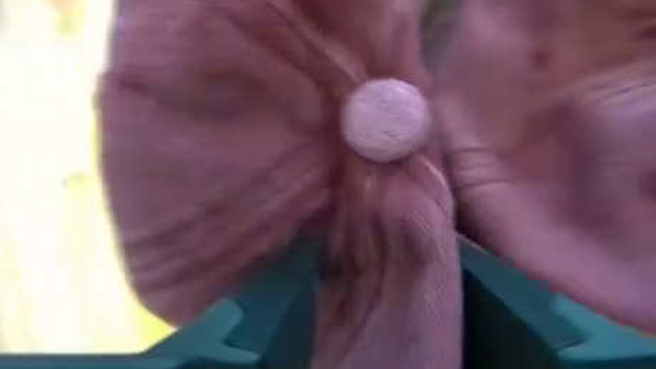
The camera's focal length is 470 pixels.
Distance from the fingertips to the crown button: 1.5 inches.
